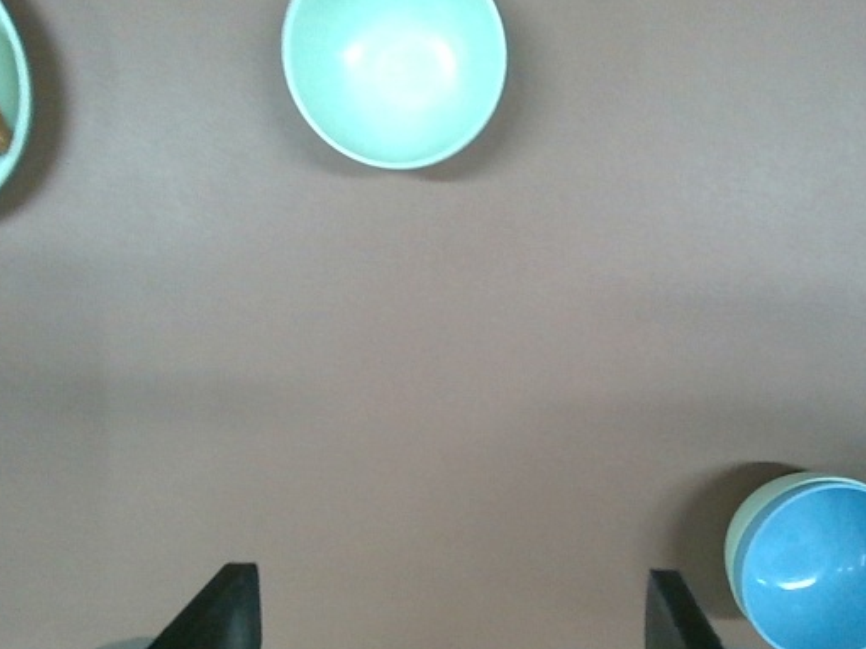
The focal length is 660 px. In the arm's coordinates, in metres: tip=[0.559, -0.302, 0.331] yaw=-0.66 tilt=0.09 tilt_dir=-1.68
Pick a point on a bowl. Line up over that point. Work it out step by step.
Bowl: at (394, 31)
Spot straight below the gripper: (459, 366)
Gap right in the image: about -0.035 m
Gap up in the image: about 0.230 m
Image right, in the arm's axes = (cos(yaw), sin(yaw)) = (cos(-0.66), sin(-0.66)) = (0.790, -0.613)
Image up, in the arm's axes = (-sin(yaw), cos(yaw)) = (0.613, 0.790)
Move = gap right * image right + gap up * image up = -0.035 * (0.790, -0.613) + 0.230 * (0.613, 0.790) = (0.113, 0.203) m
Goal = tip + move = (0.559, -0.302) + (0.113, 0.203) = (0.672, -0.099) m
Length of the move = sqrt(0.113^2 + 0.203^2) = 0.232 m
Lined up already (within 0.02 m)? 0.232 >= 0.02, so no
